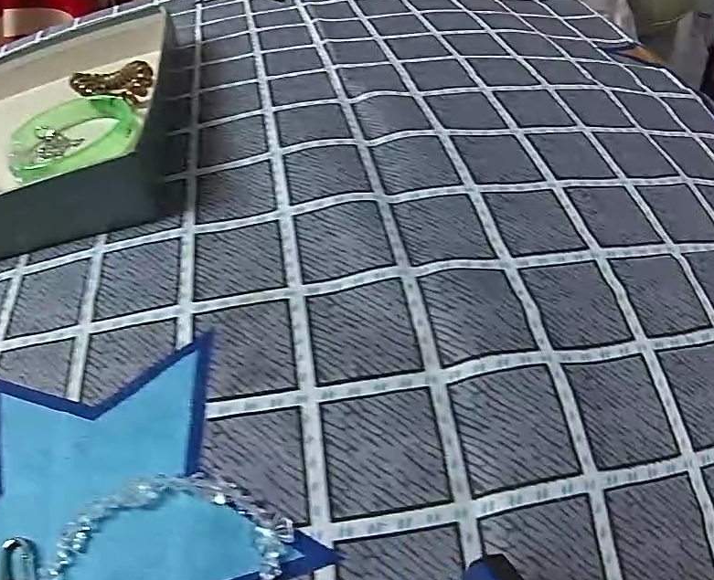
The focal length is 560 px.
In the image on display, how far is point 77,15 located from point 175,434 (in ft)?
3.142

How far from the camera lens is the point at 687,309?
188mm

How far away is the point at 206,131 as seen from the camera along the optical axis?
273mm

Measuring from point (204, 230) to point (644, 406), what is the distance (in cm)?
17.4

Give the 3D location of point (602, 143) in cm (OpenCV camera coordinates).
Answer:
(12.5, -7.7, 25.9)

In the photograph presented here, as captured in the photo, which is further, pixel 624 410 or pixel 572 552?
pixel 624 410

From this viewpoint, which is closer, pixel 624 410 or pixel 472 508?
pixel 472 508

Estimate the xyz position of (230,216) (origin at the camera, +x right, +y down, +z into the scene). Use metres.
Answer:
(-0.050, -0.031, 0.226)

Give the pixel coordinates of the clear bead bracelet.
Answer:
(166, 564)

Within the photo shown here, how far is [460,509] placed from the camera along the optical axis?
14.1 centimetres

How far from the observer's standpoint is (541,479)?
0.146 meters

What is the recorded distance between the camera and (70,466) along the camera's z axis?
0.150 meters

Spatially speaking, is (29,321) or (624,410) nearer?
(624,410)

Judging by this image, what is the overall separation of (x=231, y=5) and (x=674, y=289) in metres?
0.384

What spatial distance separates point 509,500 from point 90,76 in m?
0.324

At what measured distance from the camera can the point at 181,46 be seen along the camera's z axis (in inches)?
14.42

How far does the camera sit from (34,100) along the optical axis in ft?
1.099

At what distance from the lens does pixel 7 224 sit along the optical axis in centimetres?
20.7
